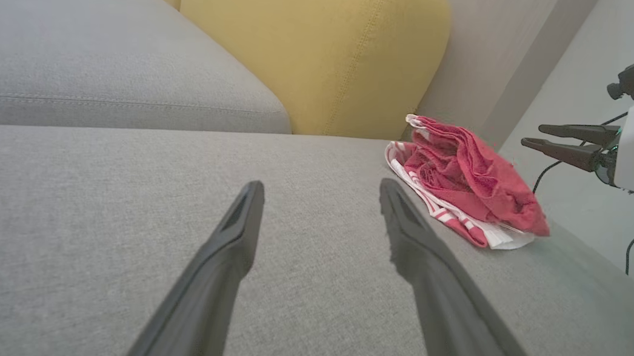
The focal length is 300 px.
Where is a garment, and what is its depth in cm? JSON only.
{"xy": [460, 169], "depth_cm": 32.9}
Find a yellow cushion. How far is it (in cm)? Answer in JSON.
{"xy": [326, 15], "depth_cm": 60.5}
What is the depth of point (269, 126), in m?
0.58
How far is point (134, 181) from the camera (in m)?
0.22
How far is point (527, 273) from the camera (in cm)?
30.1
